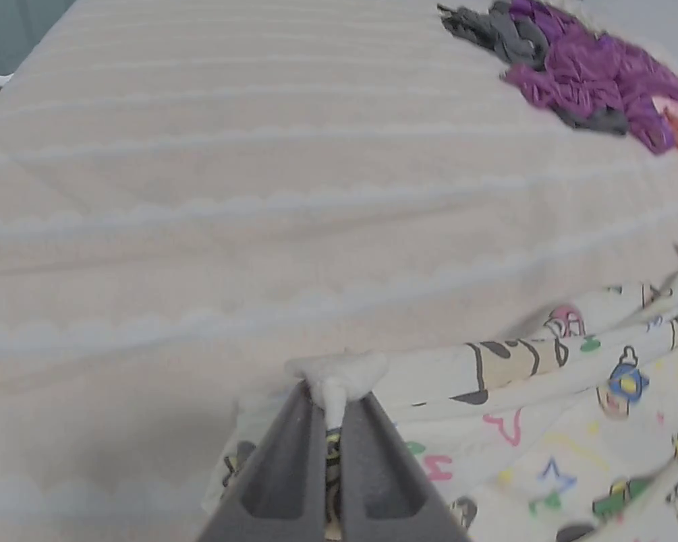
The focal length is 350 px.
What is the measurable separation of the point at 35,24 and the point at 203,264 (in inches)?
59.43

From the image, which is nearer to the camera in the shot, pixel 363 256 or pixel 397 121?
pixel 363 256

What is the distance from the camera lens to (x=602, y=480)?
0.429 ft

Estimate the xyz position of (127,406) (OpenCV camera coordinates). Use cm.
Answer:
(-9.1, 6.3, 13.9)

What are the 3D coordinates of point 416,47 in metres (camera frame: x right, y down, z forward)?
(0.120, -0.328, 0.448)

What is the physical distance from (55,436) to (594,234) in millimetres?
376

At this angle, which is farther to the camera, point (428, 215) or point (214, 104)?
point (214, 104)

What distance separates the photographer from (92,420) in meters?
0.131

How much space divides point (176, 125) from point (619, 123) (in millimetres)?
566

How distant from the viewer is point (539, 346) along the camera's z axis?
148mm

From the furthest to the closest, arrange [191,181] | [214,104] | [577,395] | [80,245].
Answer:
1. [214,104]
2. [191,181]
3. [80,245]
4. [577,395]

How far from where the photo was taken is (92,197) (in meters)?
0.197

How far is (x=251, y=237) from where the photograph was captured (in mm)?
202

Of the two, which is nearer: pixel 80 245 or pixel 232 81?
pixel 80 245

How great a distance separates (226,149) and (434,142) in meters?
0.181

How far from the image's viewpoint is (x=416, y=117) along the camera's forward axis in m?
0.316

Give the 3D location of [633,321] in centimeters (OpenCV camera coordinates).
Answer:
(17.2, 3.7, 17.3)

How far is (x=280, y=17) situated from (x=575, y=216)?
489 millimetres

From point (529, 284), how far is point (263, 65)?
0.336 meters

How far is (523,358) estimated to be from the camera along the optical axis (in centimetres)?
14.3

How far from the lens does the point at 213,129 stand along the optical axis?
256mm

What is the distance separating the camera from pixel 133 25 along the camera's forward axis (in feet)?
1.223

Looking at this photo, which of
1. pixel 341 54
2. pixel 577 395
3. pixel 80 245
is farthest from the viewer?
pixel 341 54
